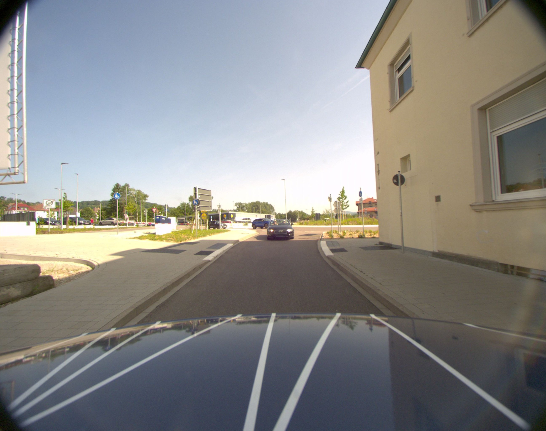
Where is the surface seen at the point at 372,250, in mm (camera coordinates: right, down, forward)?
(4208, 1377, 8156)

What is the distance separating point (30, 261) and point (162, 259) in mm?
3683

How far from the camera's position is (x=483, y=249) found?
4.29m

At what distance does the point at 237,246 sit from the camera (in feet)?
35.7

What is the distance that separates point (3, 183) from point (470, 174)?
9.58 m

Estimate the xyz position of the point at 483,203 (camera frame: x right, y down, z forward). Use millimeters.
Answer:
(4667, -323, 4282)

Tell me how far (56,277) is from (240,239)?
8531 millimetres

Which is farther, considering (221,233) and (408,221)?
(221,233)

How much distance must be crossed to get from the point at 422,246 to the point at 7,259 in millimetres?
13134

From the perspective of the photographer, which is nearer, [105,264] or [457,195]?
[457,195]

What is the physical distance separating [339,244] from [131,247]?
33.7 ft

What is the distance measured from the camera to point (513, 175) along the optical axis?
5471 mm

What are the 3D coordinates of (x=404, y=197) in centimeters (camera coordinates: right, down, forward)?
(462, -72, 682)

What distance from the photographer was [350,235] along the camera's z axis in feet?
44.8

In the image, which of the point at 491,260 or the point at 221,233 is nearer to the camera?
the point at 491,260

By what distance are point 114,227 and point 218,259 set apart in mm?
33294

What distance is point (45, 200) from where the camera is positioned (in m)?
18.6

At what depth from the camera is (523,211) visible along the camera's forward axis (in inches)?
138

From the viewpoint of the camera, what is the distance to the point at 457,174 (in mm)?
4830

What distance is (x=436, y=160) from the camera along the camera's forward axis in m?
5.43

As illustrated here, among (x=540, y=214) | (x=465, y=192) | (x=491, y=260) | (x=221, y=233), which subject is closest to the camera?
(x=540, y=214)

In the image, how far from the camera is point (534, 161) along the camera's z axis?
5.47 m

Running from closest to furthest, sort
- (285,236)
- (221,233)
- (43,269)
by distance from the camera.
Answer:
(43,269)
(285,236)
(221,233)
